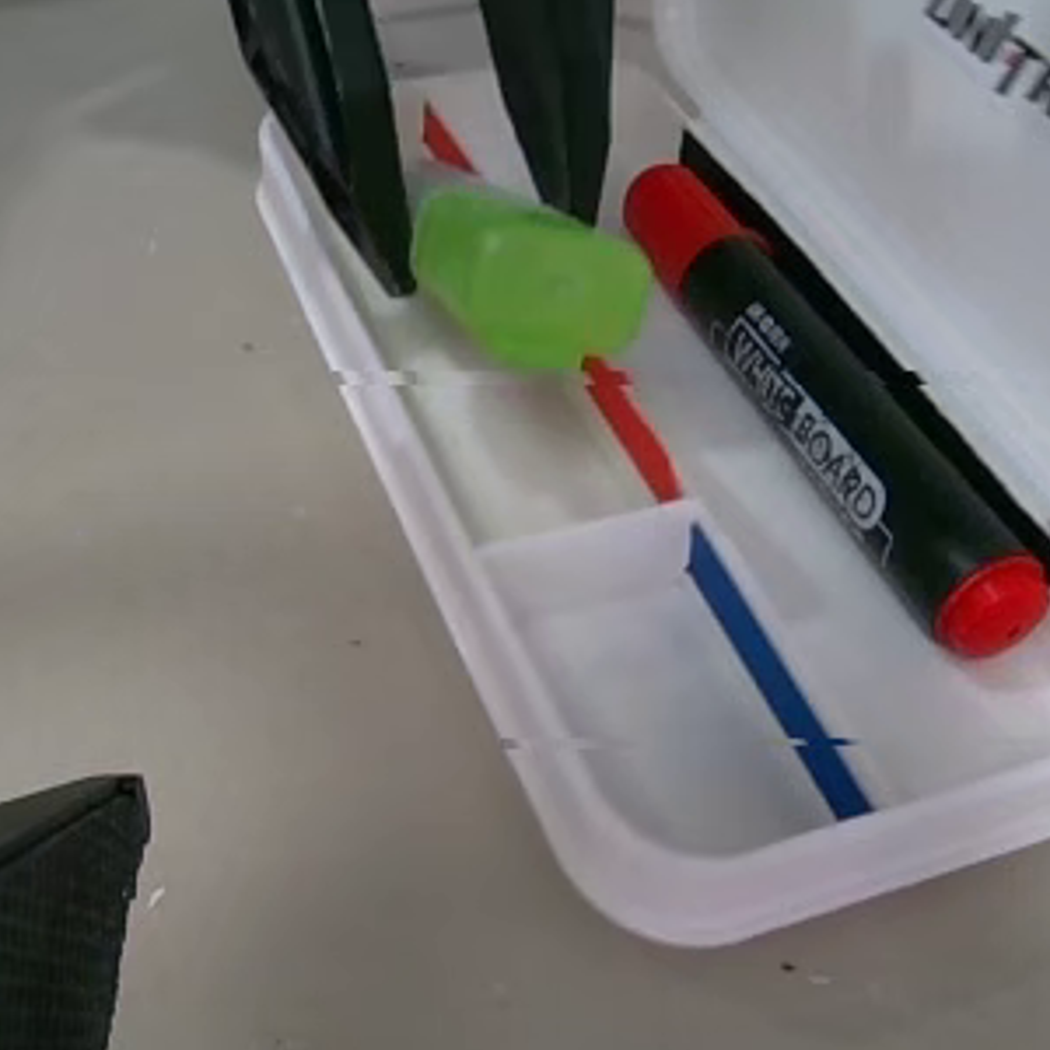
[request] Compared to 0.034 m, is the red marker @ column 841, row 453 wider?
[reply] Nope
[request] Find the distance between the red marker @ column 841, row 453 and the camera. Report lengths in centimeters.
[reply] Roughly 23.4 cm
